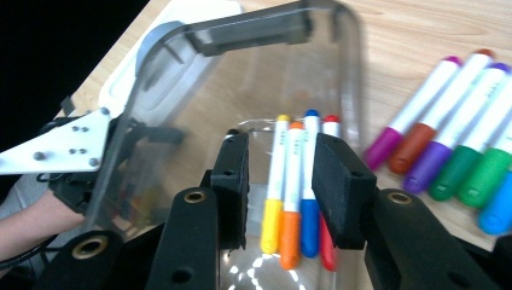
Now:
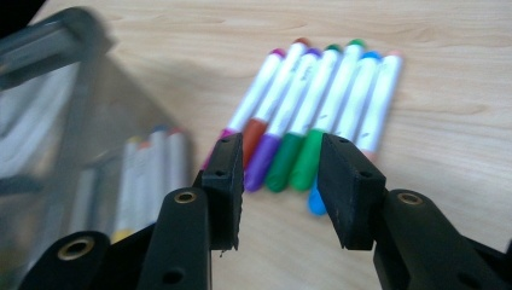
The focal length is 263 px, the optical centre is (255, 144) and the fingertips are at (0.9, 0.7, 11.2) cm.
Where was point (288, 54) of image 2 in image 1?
[466, 64]
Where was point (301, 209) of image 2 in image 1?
[462, 223]
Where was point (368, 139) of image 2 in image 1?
out of view
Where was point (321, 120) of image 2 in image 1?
[508, 141]
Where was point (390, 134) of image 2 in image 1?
out of view
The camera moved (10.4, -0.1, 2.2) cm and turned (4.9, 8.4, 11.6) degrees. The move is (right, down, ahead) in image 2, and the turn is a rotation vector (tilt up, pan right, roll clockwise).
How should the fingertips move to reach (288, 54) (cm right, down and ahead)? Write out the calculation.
In image 1: (466, 64)
Lens distortion: small
With the camera's turn undone = (466, 64) rotated by (-4.9, -8.4, -11.6) degrees = (390, 62)
Parallax in x = 390 - 288 = 102 px
Pixels from centre = 390 - 255 = 135 px
Depth = (focal length * move right - pixels from centre * move ahead) / parallax = (263 * 10.4 - 135 * 2.2) / 102 = (2735.2 - 297) / 102 = 2438.2 / 102 = 23.9 cm
Right of the camera = (x - centre x) * depth / focal length = (288 - 255) * 23.9 / 263 = 3.0 cm
Down from the camera = (y - centre y) * depth / focal length = (54 - 144) * 23.9 / 263 = -8.2 cm
Offset = (right, down, depth) - fingertips = (3.0, -8.2, 23.9) - (0.9, 0.7, 11.2) = (2.1, -8.9, 12.7) cm
If I closed now, would that point be between the fingertips? no
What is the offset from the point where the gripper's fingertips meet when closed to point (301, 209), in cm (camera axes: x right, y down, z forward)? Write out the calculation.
In image 1: (462, 223)
Lens distortion: small
With the camera's turn undone = (462, 223) rotated by (-4.9, -8.4, -11.6) degrees = (422, 202)
Parallax in x = 422 - 301 = 121 px
Pixels from centre = 422 - 255 = 167 px
Depth = (focal length * move right - pixels from centre * move ahead) / parallax = (263 * 10.4 - 167 * 2.2) / 121 = (2735.2 - 367.4) / 121 = 2367.8 / 121 = 19.6 cm
Right of the camera = (x - centre x) * depth / focal length = (301 - 255) * 19.6 / 263 = 3.4 cm
Down from the camera = (y - centre y) * depth / focal length = (209 - 144) * 19.6 / 263 = 4.8 cm
Offset = (right, down, depth) - fingertips = (3.4, 4.8, 19.6) - (0.9, 0.7, 11.2) = (2.5, 4.1, 8.4) cm
If I closed now, would that point be between the fingertips? no
